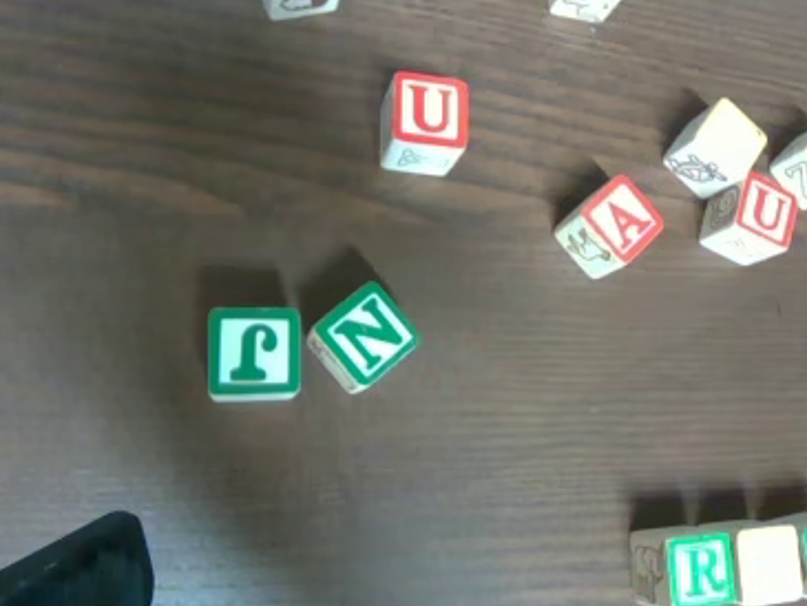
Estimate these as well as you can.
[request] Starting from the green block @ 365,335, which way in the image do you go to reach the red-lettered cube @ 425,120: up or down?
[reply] up
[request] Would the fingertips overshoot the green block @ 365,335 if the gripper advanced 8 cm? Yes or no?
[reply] No.
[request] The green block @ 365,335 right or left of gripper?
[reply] left
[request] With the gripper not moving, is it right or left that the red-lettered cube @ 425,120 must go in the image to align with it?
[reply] right
